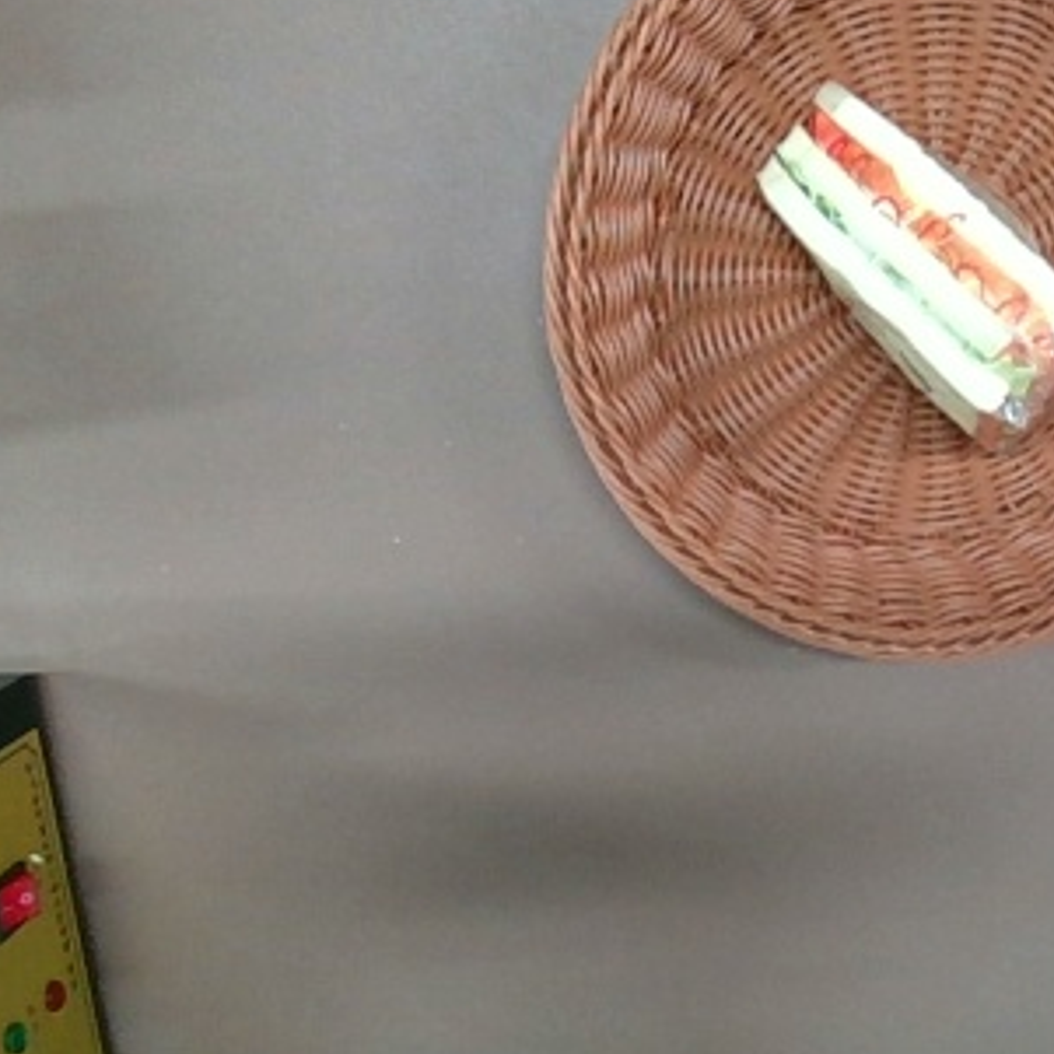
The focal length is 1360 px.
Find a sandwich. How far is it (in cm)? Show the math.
Location: (929, 257)
Endpoints: (861, 319), (980, 200)
Apparent size = √((980 - 861)² + (319 - 200)²) = 168 px
Real size ≈ 5.5 cm
Distance from the camera = focal length · real size / apparent size = 1360 · 5.5 / 168 = 44.5 cm
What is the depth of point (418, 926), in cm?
64.6
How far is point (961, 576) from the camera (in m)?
0.562
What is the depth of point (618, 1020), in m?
0.659
